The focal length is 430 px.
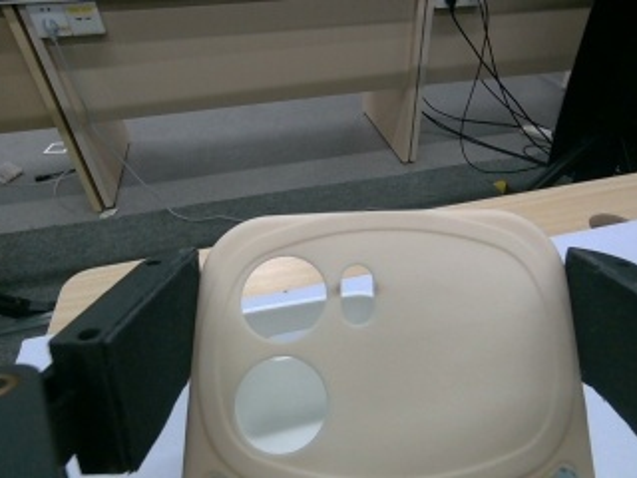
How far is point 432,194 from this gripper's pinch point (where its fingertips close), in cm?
154.8

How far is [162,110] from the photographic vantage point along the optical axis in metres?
1.50

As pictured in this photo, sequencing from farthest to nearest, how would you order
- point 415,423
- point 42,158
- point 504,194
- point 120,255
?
1. point 42,158
2. point 504,194
3. point 120,255
4. point 415,423

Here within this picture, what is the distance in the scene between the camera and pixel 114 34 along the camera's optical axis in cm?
132.1

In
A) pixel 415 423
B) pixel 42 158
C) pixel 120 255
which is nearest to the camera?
pixel 415 423

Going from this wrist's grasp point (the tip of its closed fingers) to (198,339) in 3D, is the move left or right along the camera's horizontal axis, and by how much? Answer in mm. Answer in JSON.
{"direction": "left", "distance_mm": 42}

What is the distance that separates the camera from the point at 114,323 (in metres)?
0.07

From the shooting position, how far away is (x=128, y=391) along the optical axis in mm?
68

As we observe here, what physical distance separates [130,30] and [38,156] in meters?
0.95

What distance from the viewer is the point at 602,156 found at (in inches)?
50.81

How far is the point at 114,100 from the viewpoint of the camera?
1448 mm

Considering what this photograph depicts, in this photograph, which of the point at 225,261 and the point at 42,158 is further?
the point at 42,158

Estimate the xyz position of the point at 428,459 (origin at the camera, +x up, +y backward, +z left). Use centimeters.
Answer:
(-4.4, -8.5, -2.2)

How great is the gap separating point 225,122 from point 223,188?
60.8 centimetres

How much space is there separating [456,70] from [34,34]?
137.3cm

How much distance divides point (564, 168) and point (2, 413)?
1.54 metres

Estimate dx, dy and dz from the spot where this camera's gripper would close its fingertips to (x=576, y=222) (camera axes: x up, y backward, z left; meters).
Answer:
(0.025, -0.329, -0.257)

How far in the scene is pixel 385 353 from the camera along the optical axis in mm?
88

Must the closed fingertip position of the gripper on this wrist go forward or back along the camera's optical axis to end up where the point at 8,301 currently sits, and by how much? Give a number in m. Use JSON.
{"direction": "forward", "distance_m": 1.052}

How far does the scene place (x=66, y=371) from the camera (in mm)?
65

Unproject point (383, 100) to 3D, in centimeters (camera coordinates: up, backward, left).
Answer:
(60.8, -187.7, -28.7)

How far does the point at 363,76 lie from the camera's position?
1.56 meters

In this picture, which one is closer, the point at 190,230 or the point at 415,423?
the point at 415,423

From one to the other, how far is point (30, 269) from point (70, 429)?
157.2 cm

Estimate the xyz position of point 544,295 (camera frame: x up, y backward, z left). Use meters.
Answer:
(-0.012, -0.087, -0.047)

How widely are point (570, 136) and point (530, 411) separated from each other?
147.4cm

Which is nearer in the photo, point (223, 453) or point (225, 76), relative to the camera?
point (223, 453)
